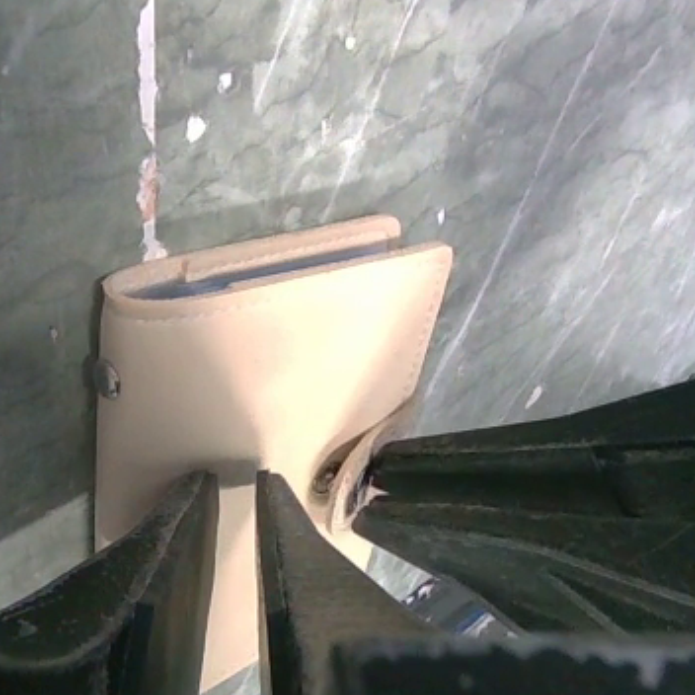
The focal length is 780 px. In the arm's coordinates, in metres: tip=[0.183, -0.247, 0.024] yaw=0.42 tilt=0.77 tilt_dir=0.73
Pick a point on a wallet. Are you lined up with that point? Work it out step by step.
Wallet: pixel (269, 354)
Spot straight below the gripper: (260, 486)
Offset right in the picture: about 0.006 m
Offset up in the picture: about 0.027 m
Picture right, in the arm's axes = (cos(yaw), sin(yaw)) = (cos(0.42), sin(0.42)) = (0.913, 0.408)
Picture up, in the arm's axes = (-sin(yaw), cos(yaw)) = (-0.408, 0.913)
Move = offset right * picture right + offset up * picture up = 0.006 * (0.913, 0.408) + 0.027 * (-0.408, 0.913) = (-0.006, 0.027) m
Target = tip + move = (0.183, -0.247) + (-0.006, 0.027) = (0.177, -0.220) m
Length of the move = sqrt((-0.006)^2 + 0.027^2) = 0.028 m
Lined up (within 0.02 m)? 0.028 >= 0.02, so no
